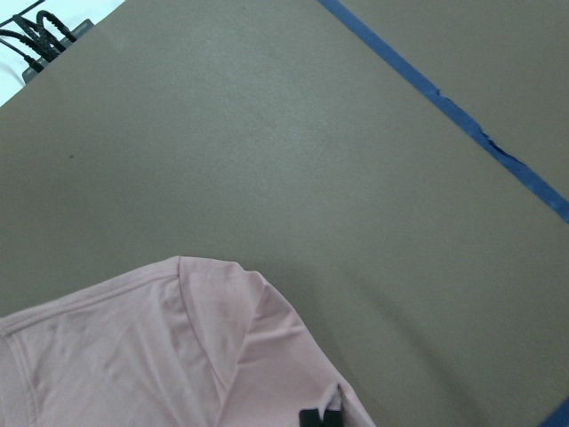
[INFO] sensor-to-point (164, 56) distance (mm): 310
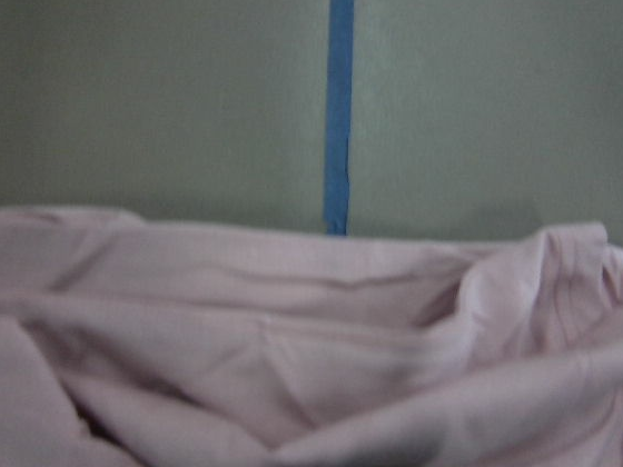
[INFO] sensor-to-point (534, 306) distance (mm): 191
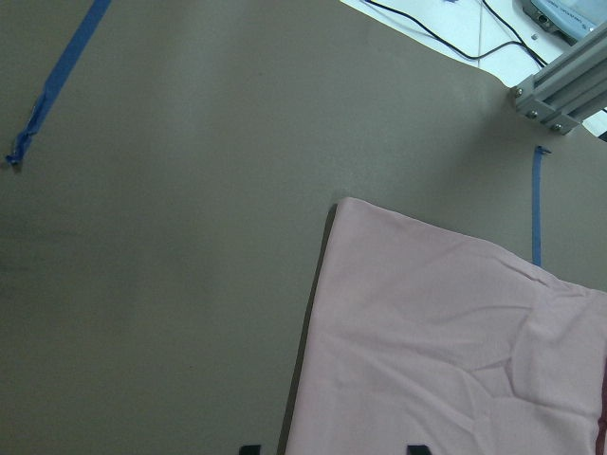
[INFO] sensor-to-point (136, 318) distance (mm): 254
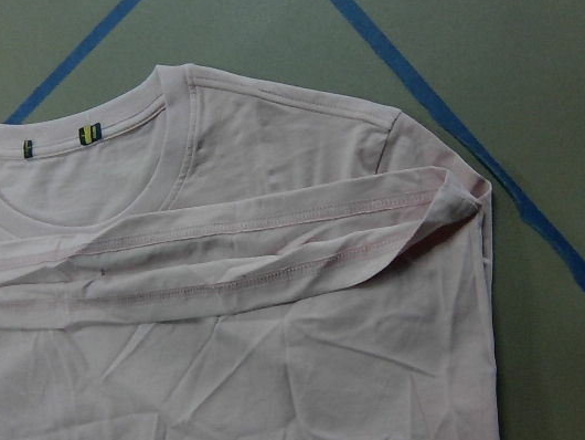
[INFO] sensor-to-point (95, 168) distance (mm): 336
